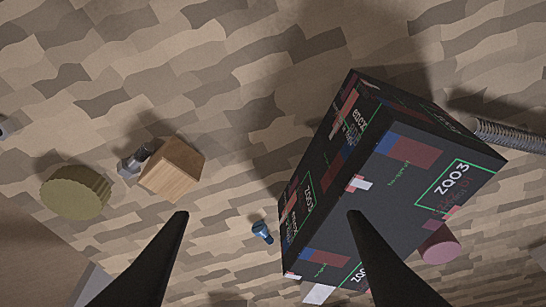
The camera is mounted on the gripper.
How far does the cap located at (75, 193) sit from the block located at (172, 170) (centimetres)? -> Going straight from the block located at (172, 170) to the cap located at (75, 193) covers 9.5cm.
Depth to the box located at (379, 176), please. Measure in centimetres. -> The depth of the box located at (379, 176) is 15.1cm.
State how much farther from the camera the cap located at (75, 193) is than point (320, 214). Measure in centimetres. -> The distance from the camera to the cap located at (75, 193) exceeds that to point (320, 214) by 5.1cm.
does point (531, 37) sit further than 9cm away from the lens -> yes
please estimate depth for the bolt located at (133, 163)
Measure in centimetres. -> Seen from the camera, the bolt located at (133, 163) lies at a depth of 21.9cm.
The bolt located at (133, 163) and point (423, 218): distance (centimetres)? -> In the real scene, the bolt located at (133, 163) and point (423, 218) are separated by 21.1cm, point to point.
